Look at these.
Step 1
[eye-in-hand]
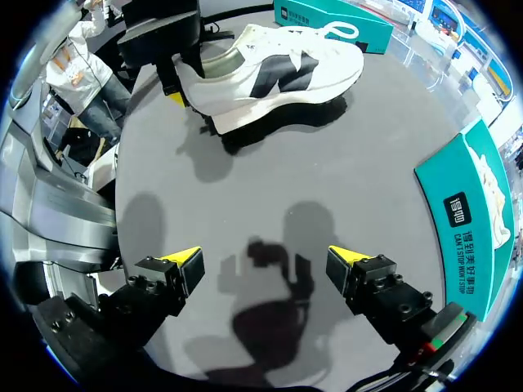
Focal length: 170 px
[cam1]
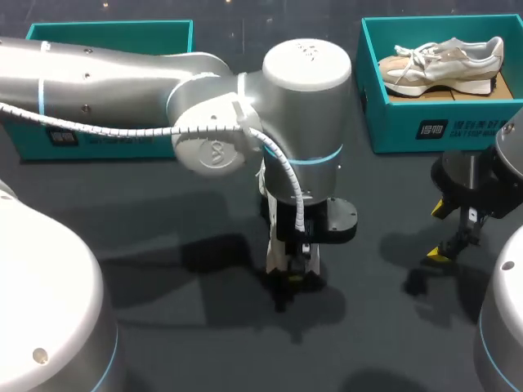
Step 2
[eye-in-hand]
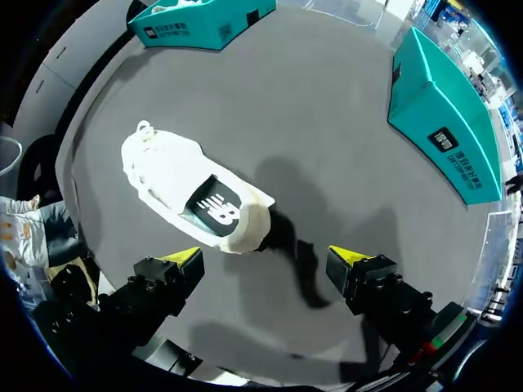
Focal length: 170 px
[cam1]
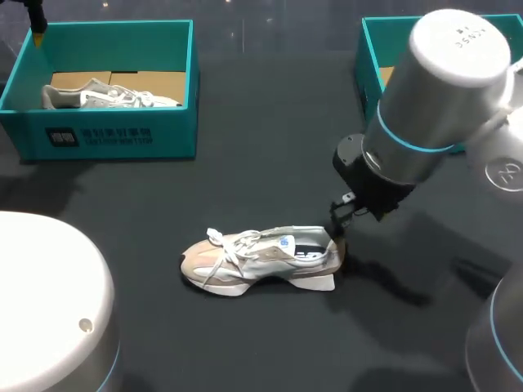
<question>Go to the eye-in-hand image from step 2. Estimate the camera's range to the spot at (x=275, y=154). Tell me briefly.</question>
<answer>The spot at (x=275, y=154) sits 26.0 centimeters from the camera.</answer>
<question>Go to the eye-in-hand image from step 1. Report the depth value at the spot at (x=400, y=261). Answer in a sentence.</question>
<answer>The range from the camera to the spot at (x=400, y=261) is 20.3 centimeters.</answer>
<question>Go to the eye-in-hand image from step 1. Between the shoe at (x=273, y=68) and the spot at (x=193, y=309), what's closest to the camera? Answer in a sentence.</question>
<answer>The shoe at (x=273, y=68) and the spot at (x=193, y=309) differ in depth, and the closer of them is the shoe at (x=273, y=68).</answer>
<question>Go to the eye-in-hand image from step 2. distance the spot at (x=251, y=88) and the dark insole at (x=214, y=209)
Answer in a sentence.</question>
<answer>In the real scene, the spot at (x=251, y=88) and the dark insole at (x=214, y=209) are separated by 22.5 centimeters, point to point.</answer>
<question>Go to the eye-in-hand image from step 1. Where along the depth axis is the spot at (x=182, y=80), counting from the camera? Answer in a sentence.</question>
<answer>Along the camera's viewing axis, the spot at (x=182, y=80) is 17.3 centimeters out.</answer>
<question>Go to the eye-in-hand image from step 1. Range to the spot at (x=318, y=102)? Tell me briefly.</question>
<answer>The depth at the spot at (x=318, y=102) is 22.2 centimeters.</answer>
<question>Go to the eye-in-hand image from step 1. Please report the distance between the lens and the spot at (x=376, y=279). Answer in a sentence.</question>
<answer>The estimated depth of the spot at (x=376, y=279) from the camera is 6.2 centimeters.</answer>
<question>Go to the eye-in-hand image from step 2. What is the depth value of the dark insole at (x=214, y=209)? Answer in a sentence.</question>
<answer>Measured from the camera, the dark insole at (x=214, y=209) is 20.5 centimeters away.</answer>
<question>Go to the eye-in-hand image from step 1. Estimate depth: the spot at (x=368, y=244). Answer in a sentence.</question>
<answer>Measured from the camera, the spot at (x=368, y=244) is 22.2 centimeters away.</answer>
